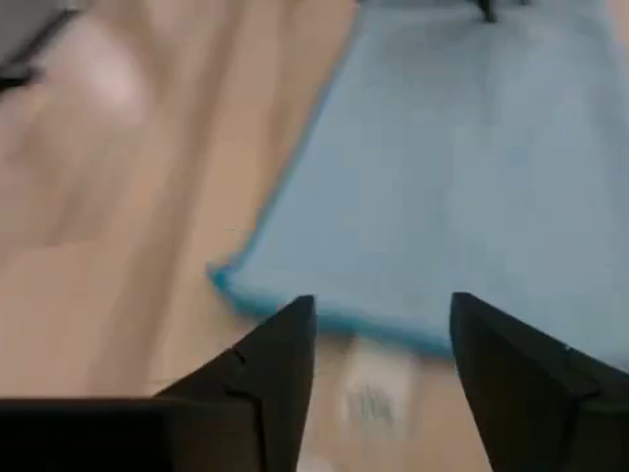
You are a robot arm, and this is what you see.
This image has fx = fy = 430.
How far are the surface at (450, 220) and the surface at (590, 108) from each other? Around 0.135 metres
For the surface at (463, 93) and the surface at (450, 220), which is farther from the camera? The surface at (463, 93)
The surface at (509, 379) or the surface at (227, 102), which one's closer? The surface at (509, 379)
